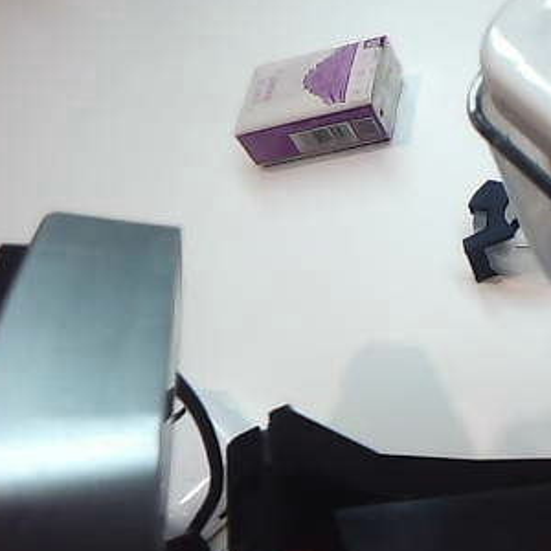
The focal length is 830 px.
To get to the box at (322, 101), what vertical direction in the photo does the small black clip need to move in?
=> Up
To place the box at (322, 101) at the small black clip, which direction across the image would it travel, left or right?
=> Right
